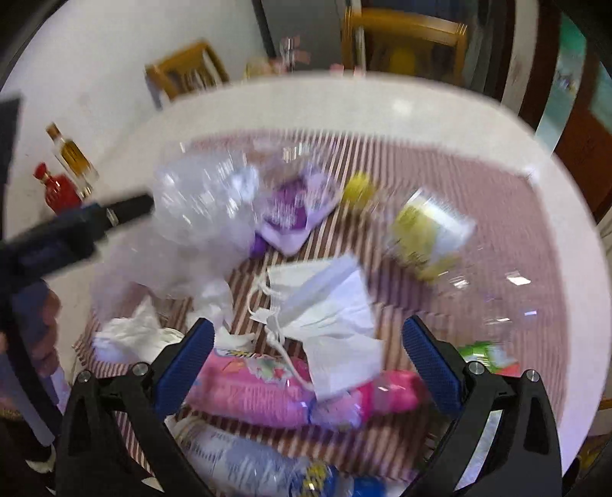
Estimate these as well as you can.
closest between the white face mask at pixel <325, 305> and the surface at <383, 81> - the white face mask at pixel <325, 305>
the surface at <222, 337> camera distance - 6.7 in
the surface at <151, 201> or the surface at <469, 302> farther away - the surface at <469, 302>
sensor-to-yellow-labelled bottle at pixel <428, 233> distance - 5.9 in
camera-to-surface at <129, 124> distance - 23.4 in
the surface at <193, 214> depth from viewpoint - 6.2 in
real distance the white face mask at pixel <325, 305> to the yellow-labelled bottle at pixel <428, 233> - 3.4 in
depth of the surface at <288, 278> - 7.0 in
